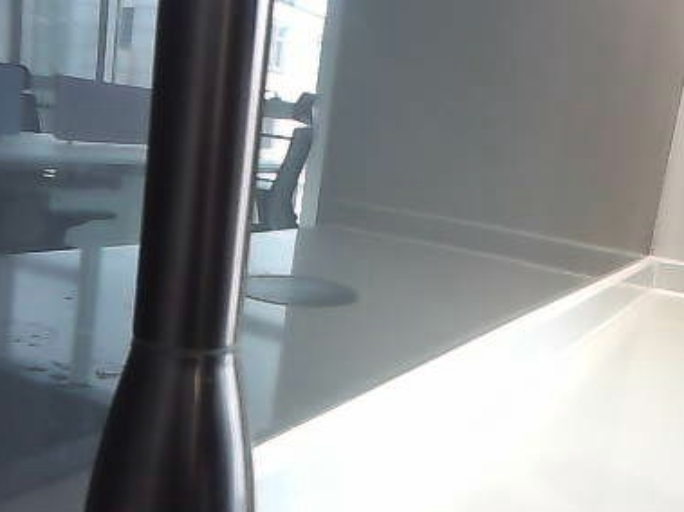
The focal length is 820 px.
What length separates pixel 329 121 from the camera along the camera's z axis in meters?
0.404

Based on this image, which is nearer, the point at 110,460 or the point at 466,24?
the point at 110,460

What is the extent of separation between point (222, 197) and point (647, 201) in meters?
1.057

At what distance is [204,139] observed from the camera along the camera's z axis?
179 mm

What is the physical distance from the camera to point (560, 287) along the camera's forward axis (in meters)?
0.828

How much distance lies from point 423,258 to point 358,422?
0.454 feet

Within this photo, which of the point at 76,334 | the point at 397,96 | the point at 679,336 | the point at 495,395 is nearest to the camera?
the point at 76,334

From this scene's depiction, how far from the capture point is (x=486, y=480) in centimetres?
49.5

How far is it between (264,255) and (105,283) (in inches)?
4.07

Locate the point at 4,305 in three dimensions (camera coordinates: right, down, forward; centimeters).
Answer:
(-10.0, 1.5, 24.5)

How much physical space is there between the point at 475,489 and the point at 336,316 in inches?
5.51

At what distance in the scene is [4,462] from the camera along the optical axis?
253 mm

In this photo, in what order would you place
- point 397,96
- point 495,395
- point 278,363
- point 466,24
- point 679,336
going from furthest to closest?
point 679,336 → point 495,395 → point 466,24 → point 397,96 → point 278,363

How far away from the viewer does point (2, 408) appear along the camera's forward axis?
0.819ft

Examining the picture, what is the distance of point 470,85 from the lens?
551 millimetres

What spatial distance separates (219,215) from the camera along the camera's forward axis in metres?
0.182

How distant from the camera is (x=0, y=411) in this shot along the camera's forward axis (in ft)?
0.818

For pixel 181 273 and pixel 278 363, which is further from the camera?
pixel 278 363

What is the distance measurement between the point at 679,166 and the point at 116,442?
116.7 cm

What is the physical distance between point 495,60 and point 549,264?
263 mm

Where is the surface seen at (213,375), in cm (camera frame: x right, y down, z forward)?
(-2.9, 2.8, 18.7)

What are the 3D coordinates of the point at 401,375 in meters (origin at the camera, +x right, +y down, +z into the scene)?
(0.038, 0.076, 0.517)

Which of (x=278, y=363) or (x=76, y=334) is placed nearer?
(x=76, y=334)
